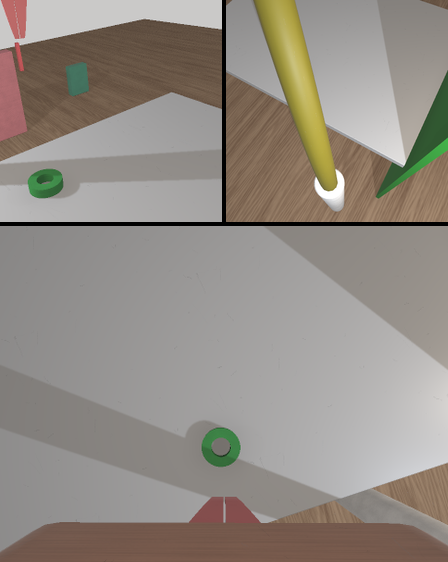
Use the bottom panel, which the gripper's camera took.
### what sideways move puts the gripper in line with the roll of tape? Answer in a sentence.
The side offset from the fingertips to the roll of tape works out to 0.005 meters to the left.

### Measured only along the gripper's pointing direction, how far away from the fingertips is the roll of tape? Answer in a sentence.
In the gripper's forward direction, the gap from the tips to the roll of tape measures 0.262 meters.

